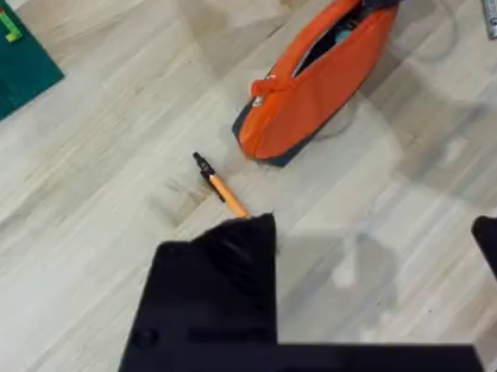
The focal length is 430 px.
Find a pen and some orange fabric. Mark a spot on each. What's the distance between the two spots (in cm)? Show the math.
Pen: at (211, 176), depth ≈ 47.9 cm
Orange fabric: at (302, 99), depth ≈ 42.8 cm
Difference in the image plane ≈ 12.3 cm
Depth difference = 47.9 − 42.8 = 5.1 cm
Straight-line distance = √(difference in the image plane² + depth difference²) = √(12.3² + 5.1²) = 13.3 cm
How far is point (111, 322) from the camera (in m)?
0.455
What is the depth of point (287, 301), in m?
0.470
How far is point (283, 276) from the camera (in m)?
0.474
